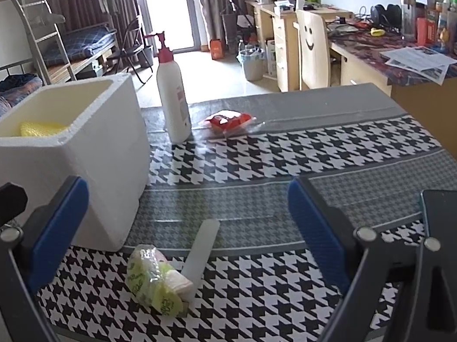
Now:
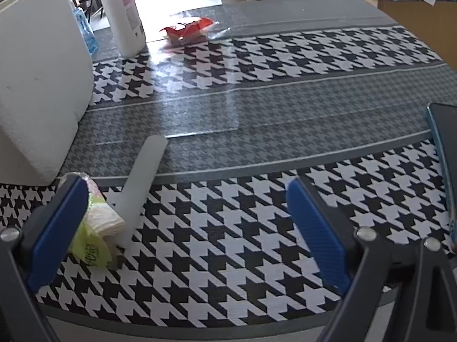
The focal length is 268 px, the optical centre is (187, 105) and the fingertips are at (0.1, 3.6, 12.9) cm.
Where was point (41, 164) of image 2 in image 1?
[114, 236]
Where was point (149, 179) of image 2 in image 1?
[207, 253]
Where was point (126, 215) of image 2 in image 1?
[192, 279]
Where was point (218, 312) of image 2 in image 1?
out of view
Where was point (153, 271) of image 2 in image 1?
[212, 318]
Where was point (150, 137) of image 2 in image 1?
[206, 220]
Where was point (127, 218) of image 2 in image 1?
[193, 281]
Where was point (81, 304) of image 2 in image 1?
out of view
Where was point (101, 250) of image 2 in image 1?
[176, 304]
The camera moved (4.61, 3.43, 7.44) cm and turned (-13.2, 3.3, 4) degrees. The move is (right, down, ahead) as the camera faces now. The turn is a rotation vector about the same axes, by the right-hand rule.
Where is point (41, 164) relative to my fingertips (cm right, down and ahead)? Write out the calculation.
Same point in image 1: (114, 236)
Lens distortion: too large to triangulate
Depth by eye ~ 21.8 cm
Right of the camera ~ -13.6 cm
Down from the camera ~ 5.6 cm
Offset = (right, down, depth) - fingertips = (-13.6, 5.6, 21.8) - (0.1, 3.6, 12.9) = (-13.7, 2.0, 8.9) cm
Is that point where the fingertips would close? no
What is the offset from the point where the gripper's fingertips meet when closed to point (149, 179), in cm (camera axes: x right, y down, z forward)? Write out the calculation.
Same point in image 1: (207, 253)
Lens distortion: too large to triangulate
Depth by eye ~ 21.2 cm
Right of the camera ~ -3.1 cm
Down from the camera ~ 6.1 cm
Offset = (right, down, depth) - fingertips = (-3.1, 6.1, 21.2) - (0.1, 3.6, 12.9) = (-3.2, 2.5, 8.3) cm
Is that point where the fingertips would close? no
